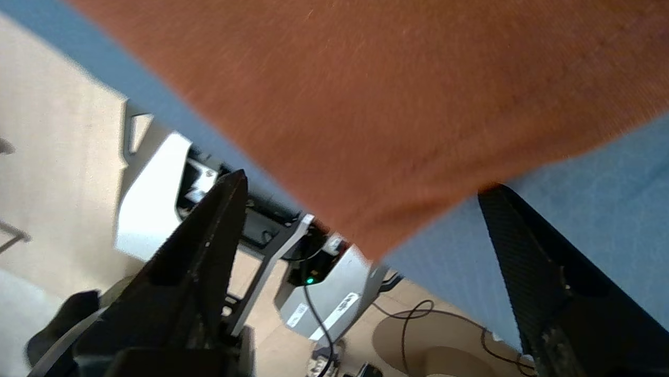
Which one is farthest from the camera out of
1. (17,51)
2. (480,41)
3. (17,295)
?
(17,295)

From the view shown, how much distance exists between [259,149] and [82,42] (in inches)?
3.19

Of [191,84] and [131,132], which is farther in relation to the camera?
[131,132]

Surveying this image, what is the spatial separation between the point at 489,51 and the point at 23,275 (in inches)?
74.96

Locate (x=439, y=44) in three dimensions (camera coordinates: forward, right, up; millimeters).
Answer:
(90, 28, 38)

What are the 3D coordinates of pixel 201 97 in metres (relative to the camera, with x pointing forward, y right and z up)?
(0.121, -0.048, 0.032)

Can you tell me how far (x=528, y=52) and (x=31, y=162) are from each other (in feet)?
4.859

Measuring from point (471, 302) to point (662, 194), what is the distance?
0.086 metres

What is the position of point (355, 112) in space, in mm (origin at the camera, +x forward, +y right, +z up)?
(110, 7, 24)

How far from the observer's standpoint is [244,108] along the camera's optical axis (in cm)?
11.8

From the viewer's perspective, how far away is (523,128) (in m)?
0.099

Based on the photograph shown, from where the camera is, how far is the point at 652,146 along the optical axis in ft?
0.323

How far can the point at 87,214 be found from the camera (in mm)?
1176

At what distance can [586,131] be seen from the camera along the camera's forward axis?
0.321 ft

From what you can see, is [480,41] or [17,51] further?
[17,51]

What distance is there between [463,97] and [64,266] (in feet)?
5.502

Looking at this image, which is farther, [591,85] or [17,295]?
[17,295]

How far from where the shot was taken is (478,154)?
10.6 centimetres

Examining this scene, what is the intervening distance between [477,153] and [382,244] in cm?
5.2

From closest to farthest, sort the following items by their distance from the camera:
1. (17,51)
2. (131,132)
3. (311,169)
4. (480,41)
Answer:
(480,41), (311,169), (131,132), (17,51)

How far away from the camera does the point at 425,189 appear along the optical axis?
0.119 meters

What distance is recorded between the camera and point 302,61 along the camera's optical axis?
0.103 meters

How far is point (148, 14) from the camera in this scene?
0.340ft
